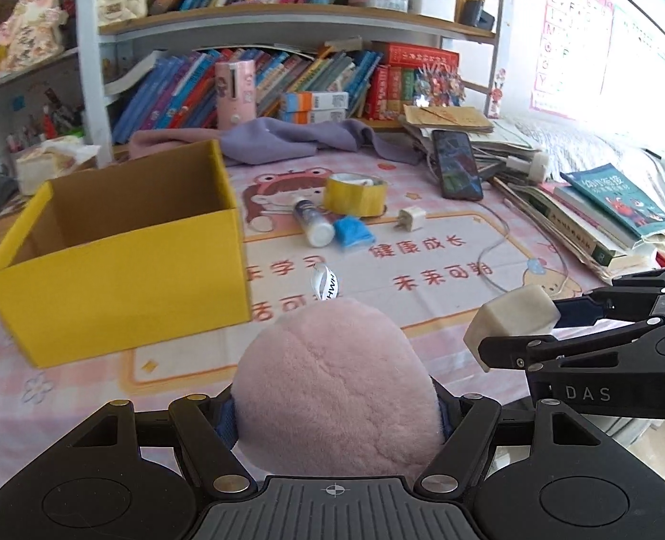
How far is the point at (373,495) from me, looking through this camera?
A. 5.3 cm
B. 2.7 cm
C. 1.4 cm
A
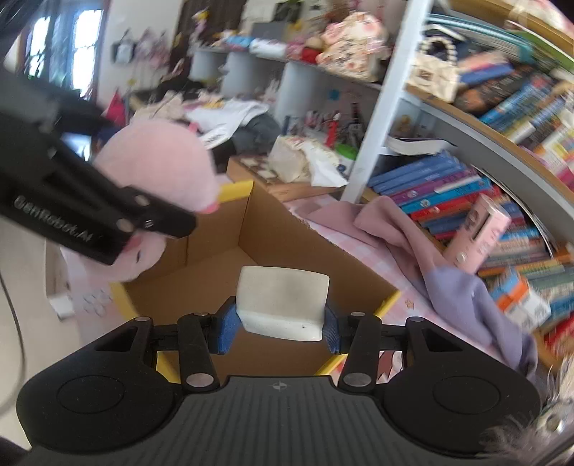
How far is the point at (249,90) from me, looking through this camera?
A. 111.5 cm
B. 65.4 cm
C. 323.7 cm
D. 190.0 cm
A
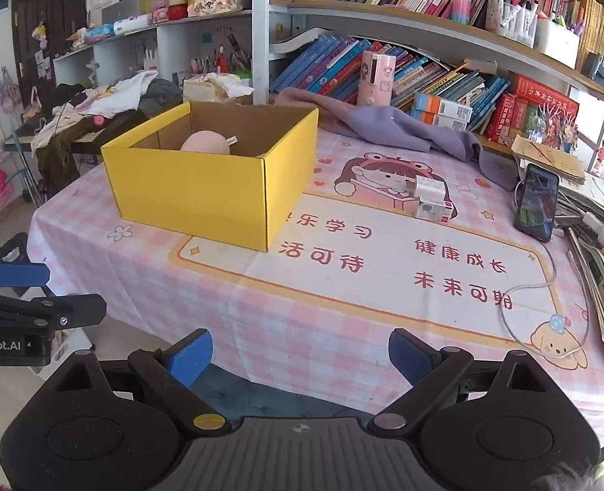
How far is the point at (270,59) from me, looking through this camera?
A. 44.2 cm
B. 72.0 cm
B
